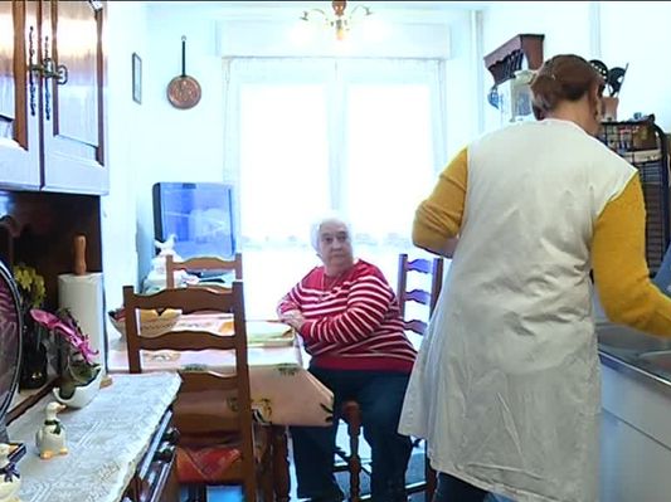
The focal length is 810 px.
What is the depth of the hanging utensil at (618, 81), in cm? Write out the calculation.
Opposite edges: (626, 63), (616, 95)
Actual span ≈ 11.6 cm
Span in the image = √((626 − 616)² + (95 − 63)²) = 34 px
Depth = focal length × actual span ÷ span in the image = 810 × 11.6 ÷ 34 = 276.4 cm
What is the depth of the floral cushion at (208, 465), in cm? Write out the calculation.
Opposite edges: (176, 461), (239, 458)
Actual span ≈ 18.7 cm
Span in the image = √((239 − 176)² + (461 − 458)²) = 63 px
Depth = focal length × actual span ÷ span in the image = 810 × 18.7 ÷ 63 = 240.4 cm
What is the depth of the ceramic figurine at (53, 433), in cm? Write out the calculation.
Opposite edges: (49, 403), (53, 457)
Actual span ≈ 9.2 cm
Span in the image = √((53 − 49)² + (457 − 403)²) = 54 px
Depth = focal length × actual span ÷ span in the image = 810 × 9.2 ÷ 54 = 138.0 cm
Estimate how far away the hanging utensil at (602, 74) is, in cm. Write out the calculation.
Opposite edges: (590, 59), (603, 89)
Actual span ≈ 10.7 cm
Span in the image = √((603 − 590)² + (89 − 59)²) = 33 px
Depth = focal length × actual span ÷ span in the image = 810 × 10.7 ÷ 33 = 262.6 cm
